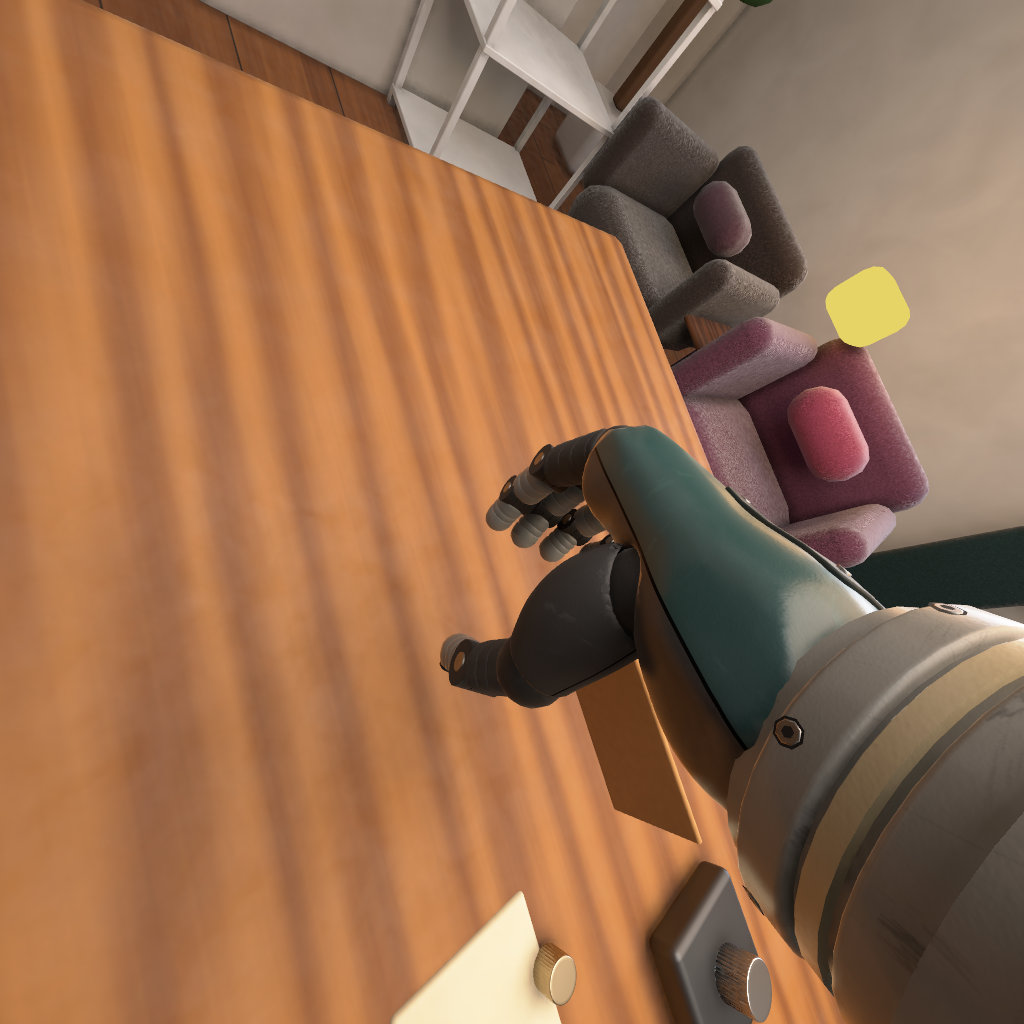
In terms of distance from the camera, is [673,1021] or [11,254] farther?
[673,1021]

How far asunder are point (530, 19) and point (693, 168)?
0.839 meters

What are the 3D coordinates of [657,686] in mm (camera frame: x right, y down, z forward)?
(28, 34, 82)

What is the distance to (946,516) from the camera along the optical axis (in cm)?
224.2

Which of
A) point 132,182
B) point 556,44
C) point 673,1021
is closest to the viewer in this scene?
point 132,182

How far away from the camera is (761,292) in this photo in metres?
1.665

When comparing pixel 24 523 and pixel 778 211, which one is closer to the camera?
pixel 24 523

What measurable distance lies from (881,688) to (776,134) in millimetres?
3703

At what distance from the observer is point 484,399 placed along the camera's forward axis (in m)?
0.417

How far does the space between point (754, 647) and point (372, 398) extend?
1.098ft

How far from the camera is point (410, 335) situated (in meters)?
0.386

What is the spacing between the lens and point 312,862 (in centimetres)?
23.4

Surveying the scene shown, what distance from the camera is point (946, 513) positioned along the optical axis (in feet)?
7.350

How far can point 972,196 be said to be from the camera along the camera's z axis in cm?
200.9

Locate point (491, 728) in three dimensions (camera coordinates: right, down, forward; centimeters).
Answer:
(-1.5, 16.3, 31.9)

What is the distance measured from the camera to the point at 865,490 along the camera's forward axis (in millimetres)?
1616

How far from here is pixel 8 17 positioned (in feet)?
0.885

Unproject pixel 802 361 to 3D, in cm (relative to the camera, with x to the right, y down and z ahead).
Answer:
(111.9, -58.0, 163.0)

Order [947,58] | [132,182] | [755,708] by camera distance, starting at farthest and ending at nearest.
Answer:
[947,58], [132,182], [755,708]

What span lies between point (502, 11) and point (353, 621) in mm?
1815

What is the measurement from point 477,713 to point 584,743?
0.369 ft

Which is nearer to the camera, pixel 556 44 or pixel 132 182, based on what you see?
pixel 132 182

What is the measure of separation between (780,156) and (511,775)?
3.594 meters
